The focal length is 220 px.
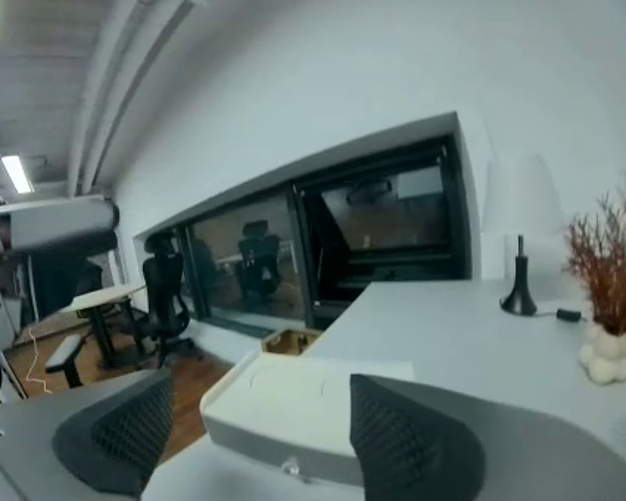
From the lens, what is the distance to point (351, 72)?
2.718ft

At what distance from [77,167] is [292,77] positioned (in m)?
2.708

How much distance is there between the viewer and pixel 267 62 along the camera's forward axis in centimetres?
98.6

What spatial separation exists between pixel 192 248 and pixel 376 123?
2.102m

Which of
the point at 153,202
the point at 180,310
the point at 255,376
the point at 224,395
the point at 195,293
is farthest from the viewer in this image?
the point at 195,293

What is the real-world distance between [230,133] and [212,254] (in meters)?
1.202

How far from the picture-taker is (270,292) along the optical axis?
1.713 m

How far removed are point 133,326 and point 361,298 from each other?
5.781ft

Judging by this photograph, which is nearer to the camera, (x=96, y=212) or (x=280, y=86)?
(x=96, y=212)

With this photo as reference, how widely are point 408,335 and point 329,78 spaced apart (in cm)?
102.7

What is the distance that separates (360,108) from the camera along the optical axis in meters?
0.852

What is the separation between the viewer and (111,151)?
75.84 inches

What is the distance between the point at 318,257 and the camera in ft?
4.922

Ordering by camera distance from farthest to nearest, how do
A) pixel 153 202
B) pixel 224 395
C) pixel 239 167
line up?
pixel 153 202, pixel 239 167, pixel 224 395

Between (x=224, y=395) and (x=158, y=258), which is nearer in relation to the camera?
(x=224, y=395)

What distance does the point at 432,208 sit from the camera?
1.229m

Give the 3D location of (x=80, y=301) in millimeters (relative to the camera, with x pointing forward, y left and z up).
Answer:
(1273, 2076, -446)

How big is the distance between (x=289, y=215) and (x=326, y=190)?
0.943 feet

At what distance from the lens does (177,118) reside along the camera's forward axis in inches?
56.48

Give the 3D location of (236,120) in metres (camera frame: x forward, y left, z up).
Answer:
(1.156, 0.414, 0.780)

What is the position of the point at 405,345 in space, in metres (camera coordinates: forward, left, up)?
(0.436, -0.197, -0.190)

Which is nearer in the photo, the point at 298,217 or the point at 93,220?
the point at 93,220

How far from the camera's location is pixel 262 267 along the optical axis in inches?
66.84
